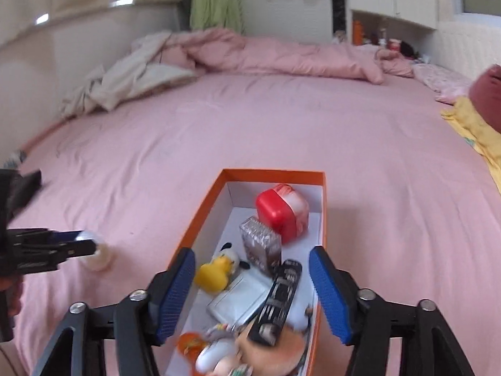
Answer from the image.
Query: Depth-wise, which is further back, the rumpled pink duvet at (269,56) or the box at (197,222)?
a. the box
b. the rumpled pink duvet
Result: b
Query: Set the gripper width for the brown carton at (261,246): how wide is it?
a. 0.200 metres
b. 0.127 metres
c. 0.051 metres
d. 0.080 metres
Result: c
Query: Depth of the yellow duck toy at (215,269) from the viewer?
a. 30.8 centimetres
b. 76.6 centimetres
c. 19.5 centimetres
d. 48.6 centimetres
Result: c
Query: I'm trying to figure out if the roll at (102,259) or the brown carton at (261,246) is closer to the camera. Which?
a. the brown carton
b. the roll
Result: a
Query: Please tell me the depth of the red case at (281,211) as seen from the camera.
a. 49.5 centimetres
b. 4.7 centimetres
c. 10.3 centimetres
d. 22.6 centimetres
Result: d
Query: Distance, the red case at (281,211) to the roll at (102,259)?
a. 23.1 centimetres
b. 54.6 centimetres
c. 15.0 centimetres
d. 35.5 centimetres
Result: a
